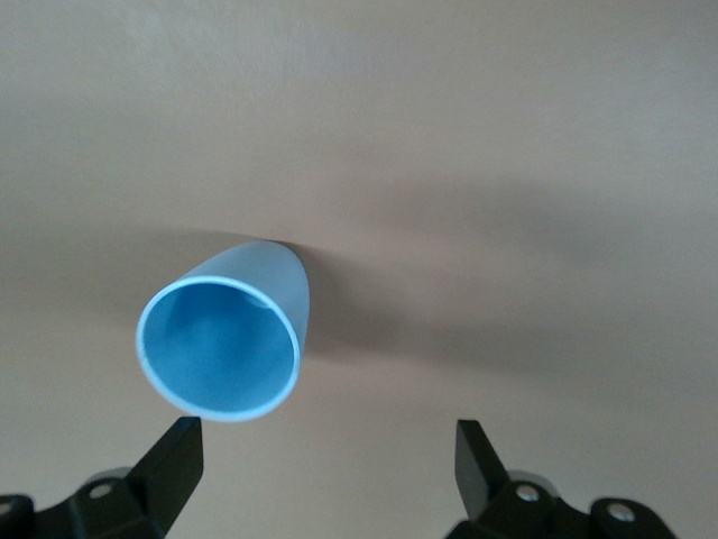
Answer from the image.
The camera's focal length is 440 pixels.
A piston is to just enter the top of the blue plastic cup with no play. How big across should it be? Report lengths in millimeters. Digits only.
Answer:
72
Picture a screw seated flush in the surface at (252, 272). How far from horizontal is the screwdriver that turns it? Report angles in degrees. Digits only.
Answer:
6
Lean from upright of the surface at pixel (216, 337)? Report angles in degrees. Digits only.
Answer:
7
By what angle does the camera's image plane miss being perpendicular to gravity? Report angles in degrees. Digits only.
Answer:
19
